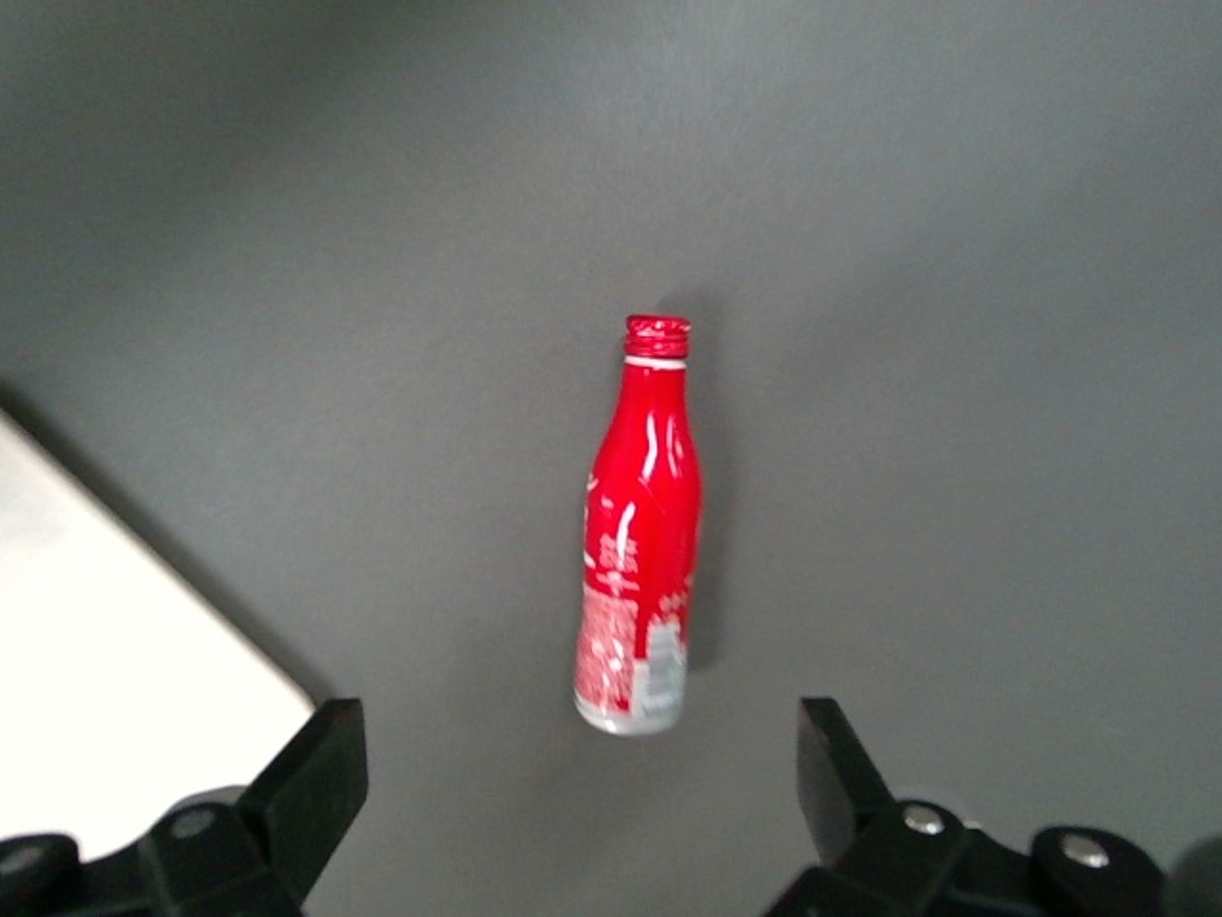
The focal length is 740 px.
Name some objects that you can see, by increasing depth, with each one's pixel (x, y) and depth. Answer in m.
red bottle: [644, 482], 0.293 m
white board: [125, 696], 0.365 m

